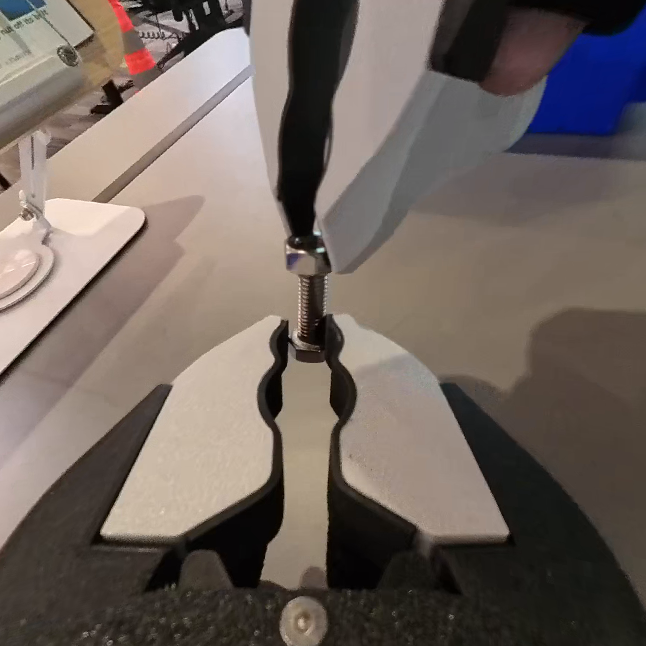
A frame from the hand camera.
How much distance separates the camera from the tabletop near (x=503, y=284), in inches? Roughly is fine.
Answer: roughly 10 in
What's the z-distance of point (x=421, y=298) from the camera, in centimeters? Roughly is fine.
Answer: roughly 25 cm
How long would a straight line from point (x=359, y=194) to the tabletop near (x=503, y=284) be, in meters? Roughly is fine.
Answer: roughly 0.18 m
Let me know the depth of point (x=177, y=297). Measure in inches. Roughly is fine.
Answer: roughly 12 in
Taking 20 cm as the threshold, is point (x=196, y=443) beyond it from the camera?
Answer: nope
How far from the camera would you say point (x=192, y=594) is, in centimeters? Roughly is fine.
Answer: roughly 5 cm
